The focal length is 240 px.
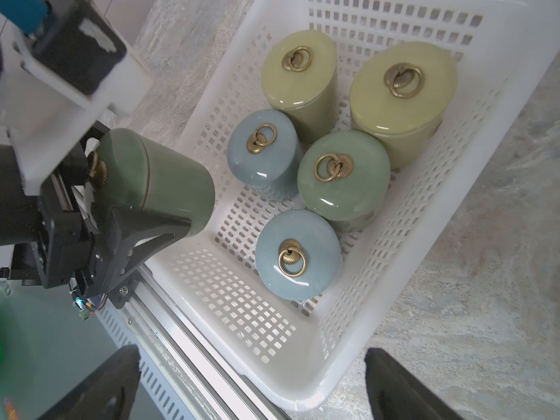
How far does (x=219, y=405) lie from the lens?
30.9 cm

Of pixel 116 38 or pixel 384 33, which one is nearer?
pixel 116 38

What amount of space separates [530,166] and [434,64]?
15.0 centimetres

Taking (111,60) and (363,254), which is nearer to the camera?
(111,60)

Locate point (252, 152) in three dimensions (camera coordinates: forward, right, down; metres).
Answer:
(0.255, -0.032, -0.057)

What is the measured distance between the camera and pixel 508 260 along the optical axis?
257mm

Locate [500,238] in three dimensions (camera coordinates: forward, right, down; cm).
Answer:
(26.2, 21.6, 2.7)

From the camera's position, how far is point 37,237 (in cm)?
13.8

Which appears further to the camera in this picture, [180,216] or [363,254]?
[363,254]

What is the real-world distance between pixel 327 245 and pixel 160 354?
1.070ft

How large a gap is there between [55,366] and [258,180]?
1.851 feet

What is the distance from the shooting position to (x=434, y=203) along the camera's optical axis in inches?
7.44

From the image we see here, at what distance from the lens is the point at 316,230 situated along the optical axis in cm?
22.5

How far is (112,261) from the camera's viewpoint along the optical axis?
0.147m

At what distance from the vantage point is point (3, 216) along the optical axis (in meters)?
0.119

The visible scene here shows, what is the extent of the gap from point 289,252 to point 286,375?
4.13 inches

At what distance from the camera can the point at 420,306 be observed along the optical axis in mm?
268

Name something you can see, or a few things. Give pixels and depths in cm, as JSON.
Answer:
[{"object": "dark green tea canister", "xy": [165, 181], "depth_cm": 18.0}]
